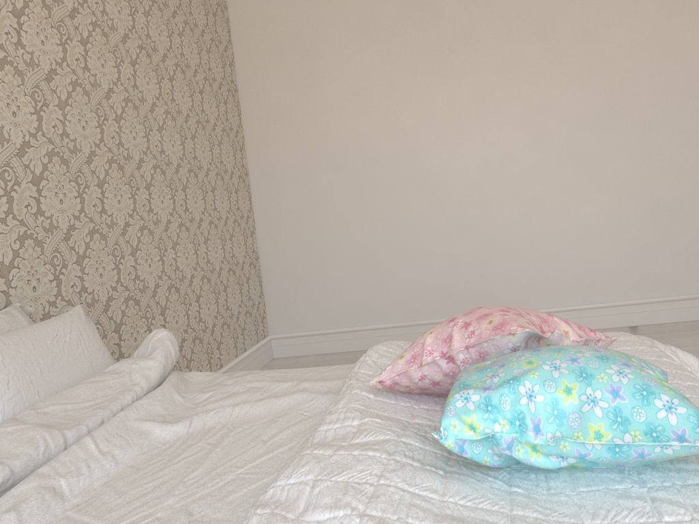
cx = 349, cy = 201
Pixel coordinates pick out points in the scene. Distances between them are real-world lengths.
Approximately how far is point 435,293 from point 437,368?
283 cm

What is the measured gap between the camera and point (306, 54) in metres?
4.07

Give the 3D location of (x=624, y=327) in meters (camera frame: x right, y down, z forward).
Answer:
(1.69, 0.77, 3.69)

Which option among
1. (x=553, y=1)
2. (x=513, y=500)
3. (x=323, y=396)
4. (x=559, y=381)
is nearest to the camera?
(x=513, y=500)

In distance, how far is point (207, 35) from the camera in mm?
3730

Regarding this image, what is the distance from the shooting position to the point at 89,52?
245 centimetres

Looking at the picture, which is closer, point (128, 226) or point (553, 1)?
point (128, 226)

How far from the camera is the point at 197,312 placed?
3097 millimetres

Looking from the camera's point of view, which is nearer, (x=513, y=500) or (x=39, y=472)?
(x=513, y=500)

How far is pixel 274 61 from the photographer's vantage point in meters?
4.11

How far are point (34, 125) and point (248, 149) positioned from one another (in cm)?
212

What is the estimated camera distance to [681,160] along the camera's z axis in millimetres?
3647

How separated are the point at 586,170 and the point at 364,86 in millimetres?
1509

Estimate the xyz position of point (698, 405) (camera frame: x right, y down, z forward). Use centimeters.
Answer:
(57, 33, 99)

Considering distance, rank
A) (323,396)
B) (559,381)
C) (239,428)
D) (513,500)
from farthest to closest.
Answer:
(323,396), (239,428), (559,381), (513,500)

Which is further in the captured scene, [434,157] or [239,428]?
[434,157]

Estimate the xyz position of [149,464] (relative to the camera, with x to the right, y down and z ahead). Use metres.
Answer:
(-0.37, 0.48, 1.10)

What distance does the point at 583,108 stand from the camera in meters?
3.75

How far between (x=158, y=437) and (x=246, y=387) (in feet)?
1.06

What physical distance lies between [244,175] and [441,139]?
1.33 metres

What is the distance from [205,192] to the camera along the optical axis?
340 centimetres

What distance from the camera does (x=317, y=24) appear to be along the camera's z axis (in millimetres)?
4060

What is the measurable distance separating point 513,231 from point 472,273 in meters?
0.37
